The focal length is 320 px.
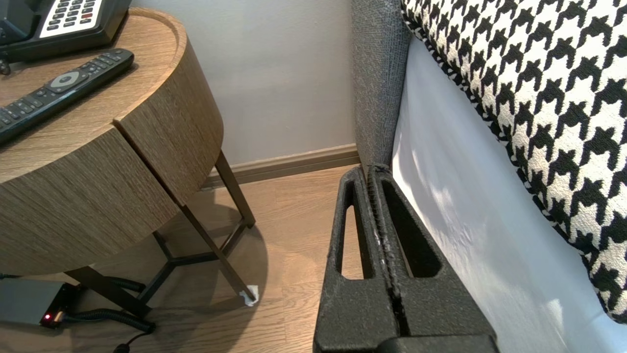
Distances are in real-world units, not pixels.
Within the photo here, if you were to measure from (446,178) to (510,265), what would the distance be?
95mm

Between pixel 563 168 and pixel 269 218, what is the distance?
2.954 feet

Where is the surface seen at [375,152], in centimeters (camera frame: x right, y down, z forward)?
(10.9, -4.6, 56.6)

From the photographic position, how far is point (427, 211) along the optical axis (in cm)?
36.1

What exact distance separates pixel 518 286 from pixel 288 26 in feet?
2.05

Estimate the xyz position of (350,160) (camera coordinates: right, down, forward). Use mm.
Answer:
(121, -62, 1059)

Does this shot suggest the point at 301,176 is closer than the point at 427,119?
No

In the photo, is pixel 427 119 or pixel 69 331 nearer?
pixel 427 119

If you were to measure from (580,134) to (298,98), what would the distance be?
71.3cm

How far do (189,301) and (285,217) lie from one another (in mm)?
358

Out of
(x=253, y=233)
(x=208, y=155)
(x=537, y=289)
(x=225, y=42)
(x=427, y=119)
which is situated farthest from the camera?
(x=253, y=233)

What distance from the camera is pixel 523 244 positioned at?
0.20m

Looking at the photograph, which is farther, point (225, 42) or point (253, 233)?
point (253, 233)

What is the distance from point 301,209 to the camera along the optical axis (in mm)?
1007

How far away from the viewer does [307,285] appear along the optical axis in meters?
0.83

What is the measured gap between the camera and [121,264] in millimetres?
954

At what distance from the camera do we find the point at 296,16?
2.096 ft

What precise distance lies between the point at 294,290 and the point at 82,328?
0.59m

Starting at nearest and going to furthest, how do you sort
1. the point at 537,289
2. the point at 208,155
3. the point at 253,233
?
the point at 537,289 → the point at 208,155 → the point at 253,233

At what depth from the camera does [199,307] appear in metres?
0.83

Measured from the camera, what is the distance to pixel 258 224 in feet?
3.24

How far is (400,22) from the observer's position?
1.117ft

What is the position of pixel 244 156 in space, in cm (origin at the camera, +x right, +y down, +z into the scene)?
(-22.1, -6.8, 97.9)
